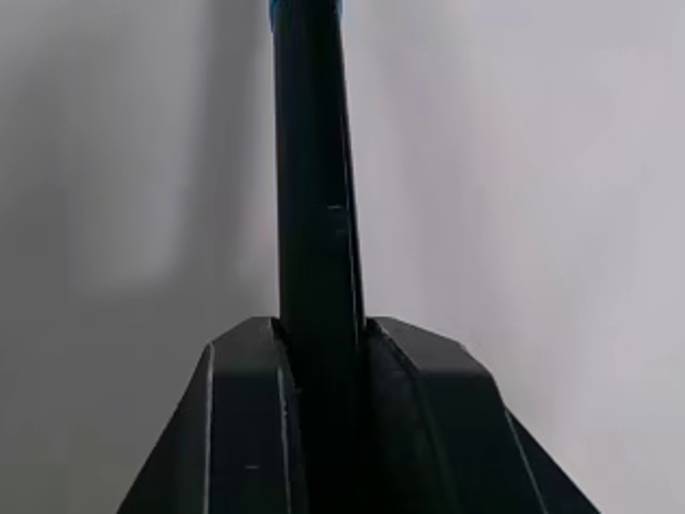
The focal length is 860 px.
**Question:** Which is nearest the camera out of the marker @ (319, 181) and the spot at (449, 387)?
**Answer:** The spot at (449, 387) is closer to the camera.

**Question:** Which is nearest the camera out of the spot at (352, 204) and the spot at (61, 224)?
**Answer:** The spot at (352, 204) is closer to the camera.

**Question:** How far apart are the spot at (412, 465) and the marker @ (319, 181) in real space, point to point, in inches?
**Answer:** 1.5 inches or so.

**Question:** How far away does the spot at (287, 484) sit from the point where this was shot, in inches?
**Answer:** It's 2.5 inches away.

